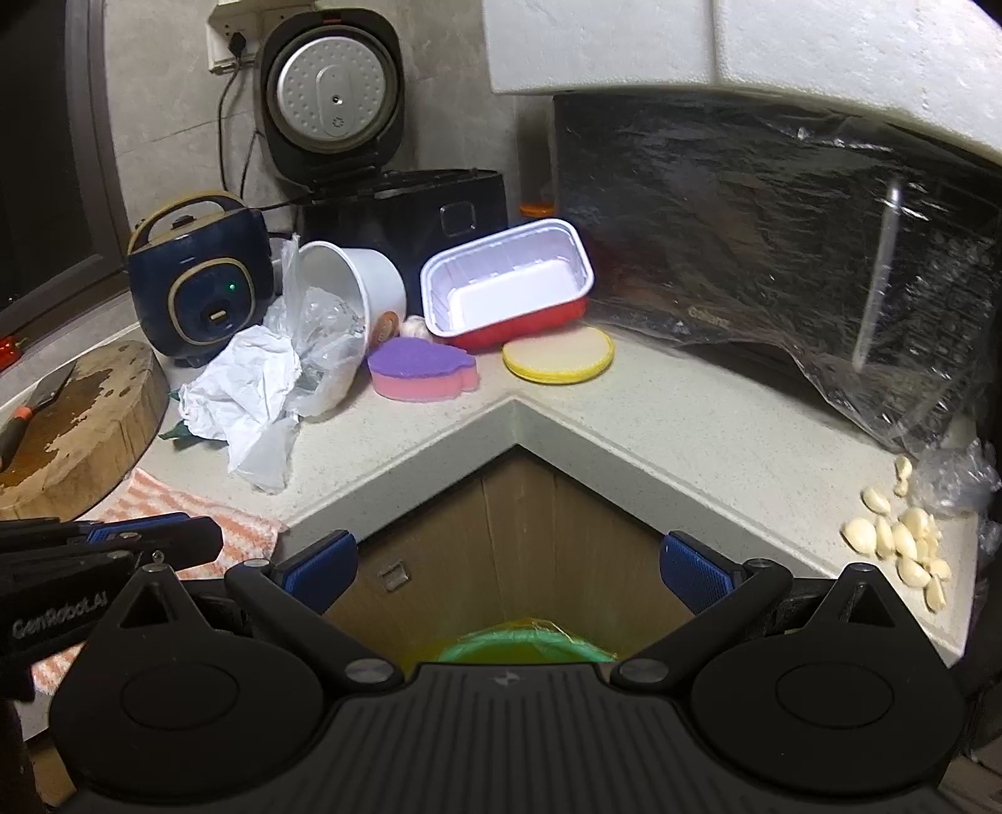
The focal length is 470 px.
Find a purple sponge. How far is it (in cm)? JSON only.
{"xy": [408, 369], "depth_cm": 42.4}
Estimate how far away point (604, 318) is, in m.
0.512
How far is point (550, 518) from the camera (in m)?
0.481
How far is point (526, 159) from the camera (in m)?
0.650
